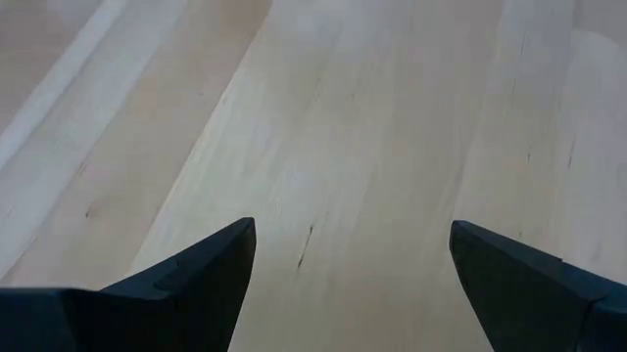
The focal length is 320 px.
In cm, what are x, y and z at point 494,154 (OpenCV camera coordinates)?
(10.0, -1.4, 17.7)

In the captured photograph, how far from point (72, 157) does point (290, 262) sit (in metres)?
0.124

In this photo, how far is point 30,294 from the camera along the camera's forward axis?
3.6 cm

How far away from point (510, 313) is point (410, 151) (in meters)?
0.110

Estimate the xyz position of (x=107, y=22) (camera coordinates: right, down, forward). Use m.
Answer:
(-0.124, -0.094, 0.186)

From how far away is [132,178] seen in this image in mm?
160

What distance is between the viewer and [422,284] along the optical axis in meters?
0.155

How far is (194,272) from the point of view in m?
0.067

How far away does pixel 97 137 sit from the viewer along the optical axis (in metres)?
0.165

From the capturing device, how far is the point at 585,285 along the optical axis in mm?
63

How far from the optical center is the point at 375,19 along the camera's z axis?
0.655ft

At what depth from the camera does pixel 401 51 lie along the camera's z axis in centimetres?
19.4

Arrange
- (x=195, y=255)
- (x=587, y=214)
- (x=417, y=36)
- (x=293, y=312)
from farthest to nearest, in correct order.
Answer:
(x=417, y=36) > (x=587, y=214) > (x=293, y=312) > (x=195, y=255)

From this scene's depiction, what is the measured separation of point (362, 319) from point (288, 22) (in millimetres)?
173

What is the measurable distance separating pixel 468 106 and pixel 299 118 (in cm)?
10.0

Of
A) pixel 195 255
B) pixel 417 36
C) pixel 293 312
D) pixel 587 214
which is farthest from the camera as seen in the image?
pixel 417 36

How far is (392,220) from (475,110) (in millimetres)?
85

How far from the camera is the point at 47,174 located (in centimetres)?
15.8

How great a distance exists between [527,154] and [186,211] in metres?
0.188

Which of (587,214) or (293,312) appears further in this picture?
(587,214)

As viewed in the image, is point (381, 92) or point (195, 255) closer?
point (195, 255)

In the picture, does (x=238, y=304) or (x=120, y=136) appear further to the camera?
(x=120, y=136)

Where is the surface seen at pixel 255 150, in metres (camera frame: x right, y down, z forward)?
(-0.033, -0.016, 0.169)
